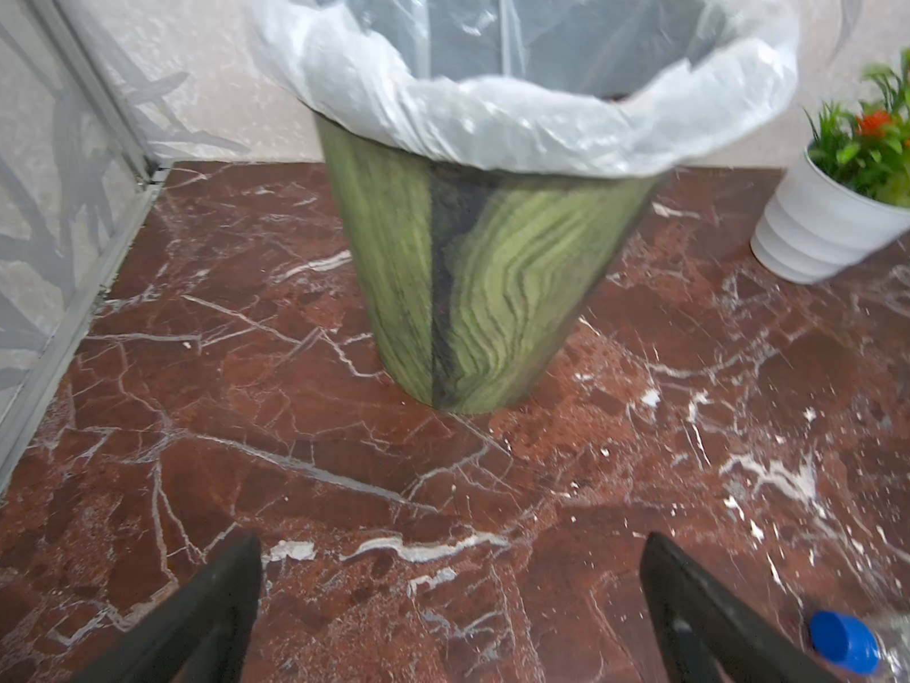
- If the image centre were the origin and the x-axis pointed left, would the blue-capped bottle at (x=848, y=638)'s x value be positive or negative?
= negative
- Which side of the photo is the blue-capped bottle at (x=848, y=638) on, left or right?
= right
